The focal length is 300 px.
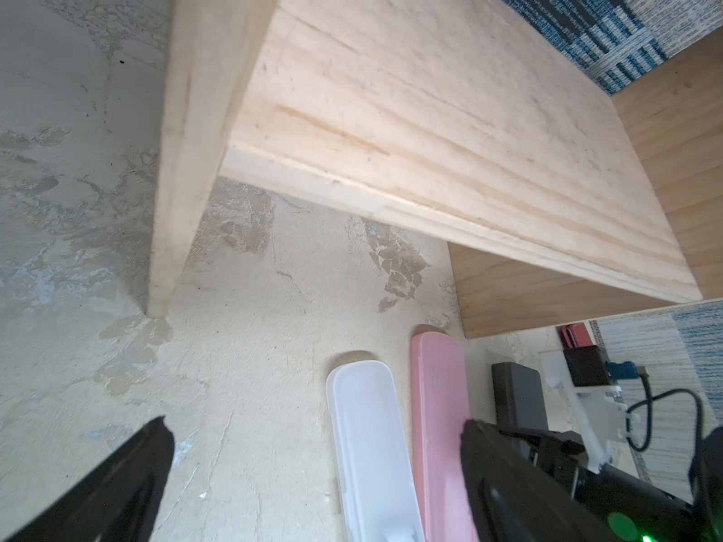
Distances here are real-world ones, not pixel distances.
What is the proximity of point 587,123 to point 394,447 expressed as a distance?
1.005 ft

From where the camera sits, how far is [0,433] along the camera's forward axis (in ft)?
0.509

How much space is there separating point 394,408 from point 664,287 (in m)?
0.220

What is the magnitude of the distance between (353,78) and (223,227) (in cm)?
21.9

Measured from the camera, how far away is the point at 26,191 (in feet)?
0.630

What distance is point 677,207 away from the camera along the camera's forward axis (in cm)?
29.7

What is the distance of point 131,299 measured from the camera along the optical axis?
0.702 feet

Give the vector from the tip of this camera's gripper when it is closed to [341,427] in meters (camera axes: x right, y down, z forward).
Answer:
(-0.006, 0.084, 0.182)

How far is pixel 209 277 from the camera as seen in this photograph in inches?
10.05

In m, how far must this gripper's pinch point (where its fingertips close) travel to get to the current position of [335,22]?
0.131

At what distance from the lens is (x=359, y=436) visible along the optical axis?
280 mm

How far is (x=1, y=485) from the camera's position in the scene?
0.493 ft

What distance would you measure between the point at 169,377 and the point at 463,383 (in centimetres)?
32.8

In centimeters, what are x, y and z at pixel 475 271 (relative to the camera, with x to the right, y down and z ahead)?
(15.0, 0.0, 43.9)

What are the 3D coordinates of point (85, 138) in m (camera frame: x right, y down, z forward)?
(-0.235, -0.106, 0.225)

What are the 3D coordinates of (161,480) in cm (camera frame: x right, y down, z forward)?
(-5.7, 5.6, 8.1)

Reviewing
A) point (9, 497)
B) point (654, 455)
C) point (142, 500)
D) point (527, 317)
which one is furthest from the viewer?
point (654, 455)

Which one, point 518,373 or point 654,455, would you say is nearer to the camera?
point 518,373

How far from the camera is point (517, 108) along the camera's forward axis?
0.183m

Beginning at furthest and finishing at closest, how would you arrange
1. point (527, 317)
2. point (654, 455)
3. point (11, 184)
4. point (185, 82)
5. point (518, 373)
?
point (654, 455)
point (518, 373)
point (527, 317)
point (11, 184)
point (185, 82)

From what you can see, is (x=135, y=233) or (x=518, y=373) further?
(x=518, y=373)

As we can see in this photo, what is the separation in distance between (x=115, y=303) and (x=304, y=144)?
220mm

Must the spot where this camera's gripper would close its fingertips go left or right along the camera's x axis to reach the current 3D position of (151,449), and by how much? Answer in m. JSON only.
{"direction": "left", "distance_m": 0.041}

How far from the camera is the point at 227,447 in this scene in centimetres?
22.7

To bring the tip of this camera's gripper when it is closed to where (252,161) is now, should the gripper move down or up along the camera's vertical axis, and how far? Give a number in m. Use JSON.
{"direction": "up", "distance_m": 0.075}

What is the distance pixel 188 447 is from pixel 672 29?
802 mm

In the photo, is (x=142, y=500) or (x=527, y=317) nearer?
(x=142, y=500)
